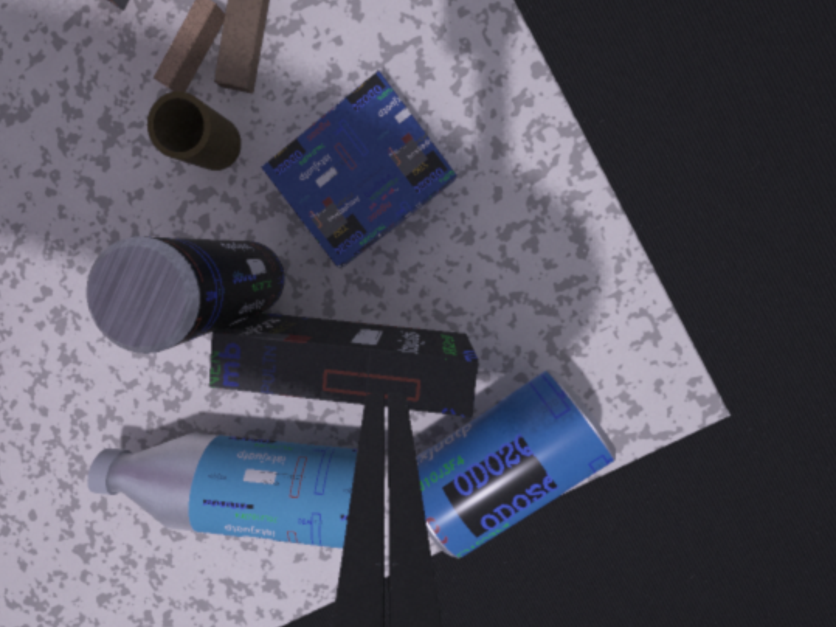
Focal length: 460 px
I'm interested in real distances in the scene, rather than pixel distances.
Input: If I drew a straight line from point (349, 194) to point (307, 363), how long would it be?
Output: Around 11.2 cm
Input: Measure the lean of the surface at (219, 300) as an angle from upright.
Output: Around 0 degrees
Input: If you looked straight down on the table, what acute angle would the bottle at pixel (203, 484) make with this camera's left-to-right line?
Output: Around 4 degrees
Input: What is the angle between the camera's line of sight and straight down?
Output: Around 8 degrees
